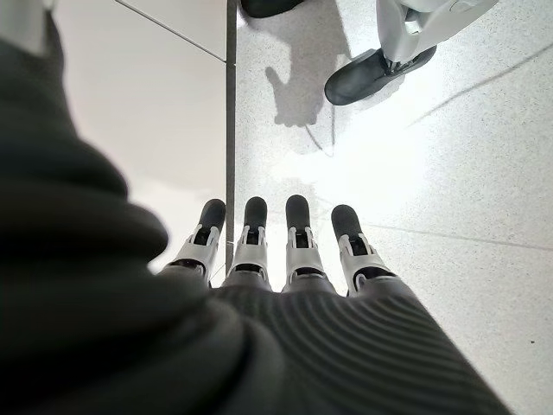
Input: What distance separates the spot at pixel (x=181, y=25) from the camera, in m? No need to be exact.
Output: 0.32 m
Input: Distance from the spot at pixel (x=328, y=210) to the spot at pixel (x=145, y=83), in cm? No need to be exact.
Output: 38 cm
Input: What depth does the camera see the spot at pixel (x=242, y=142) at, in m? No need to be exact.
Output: 0.52 m
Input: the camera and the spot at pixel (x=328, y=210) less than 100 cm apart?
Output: Yes
